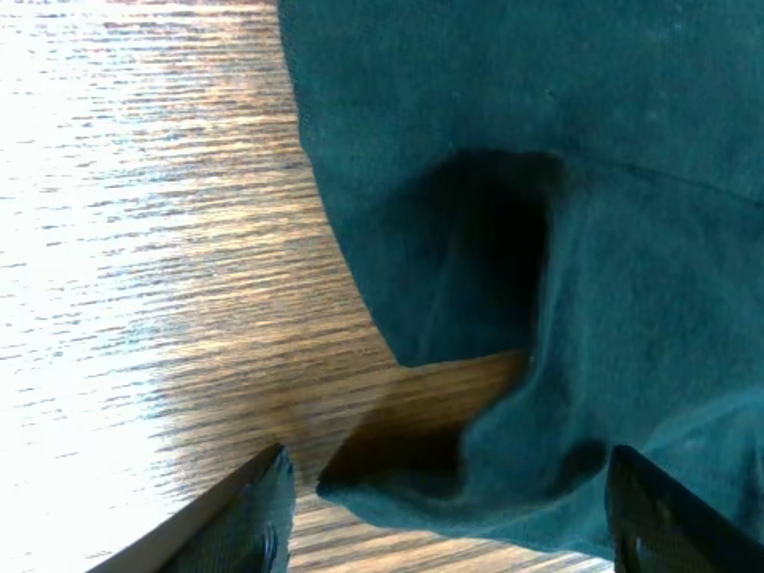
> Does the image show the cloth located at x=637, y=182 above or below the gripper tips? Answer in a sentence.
The cloth located at x=637, y=182 appears above the gripper tips in the image.
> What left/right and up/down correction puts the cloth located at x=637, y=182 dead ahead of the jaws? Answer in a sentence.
To face the cloth located at x=637, y=182 head-on, the hand should translate 3.7 cm right and 4.6 cm up.
